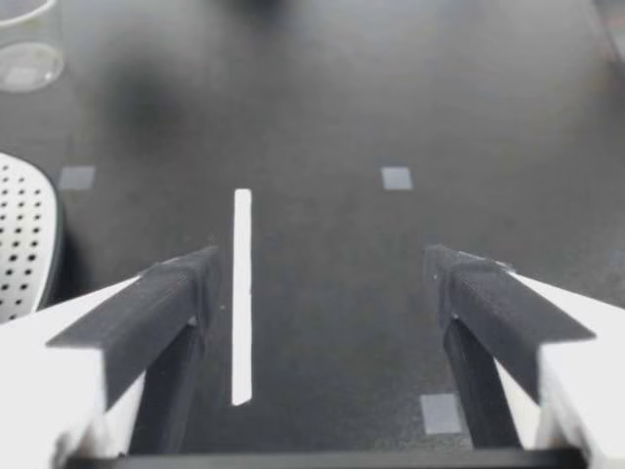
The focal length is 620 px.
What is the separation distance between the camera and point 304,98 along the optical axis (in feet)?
1.528

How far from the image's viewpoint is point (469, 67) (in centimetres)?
50.3

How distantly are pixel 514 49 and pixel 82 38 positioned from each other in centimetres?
34.8

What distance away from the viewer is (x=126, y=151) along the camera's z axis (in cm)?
42.2

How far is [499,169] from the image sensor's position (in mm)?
445

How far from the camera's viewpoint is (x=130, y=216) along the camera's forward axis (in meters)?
0.393

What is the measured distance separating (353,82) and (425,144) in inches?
3.08

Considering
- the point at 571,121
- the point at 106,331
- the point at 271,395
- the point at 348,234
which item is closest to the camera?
the point at 106,331

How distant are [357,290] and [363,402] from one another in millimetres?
69

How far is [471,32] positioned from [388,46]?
77mm

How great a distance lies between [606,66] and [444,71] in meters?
0.143

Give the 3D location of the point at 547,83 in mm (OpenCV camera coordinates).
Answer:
(173, -119, 502)

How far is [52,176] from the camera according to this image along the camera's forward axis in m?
0.404

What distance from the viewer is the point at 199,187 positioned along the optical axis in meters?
0.411

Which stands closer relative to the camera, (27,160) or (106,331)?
(106,331)

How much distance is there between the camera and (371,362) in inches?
13.90

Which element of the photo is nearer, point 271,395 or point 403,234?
point 271,395

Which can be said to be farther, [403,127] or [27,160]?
[403,127]

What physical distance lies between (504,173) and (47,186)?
0.300 m

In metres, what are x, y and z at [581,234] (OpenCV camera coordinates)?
(0.168, 0.002, 0.419)

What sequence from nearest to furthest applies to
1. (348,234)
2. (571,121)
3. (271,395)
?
(271,395) → (348,234) → (571,121)

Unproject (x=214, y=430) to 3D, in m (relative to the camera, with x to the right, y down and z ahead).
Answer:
(-0.061, 0.103, 0.323)

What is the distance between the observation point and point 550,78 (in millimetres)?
505
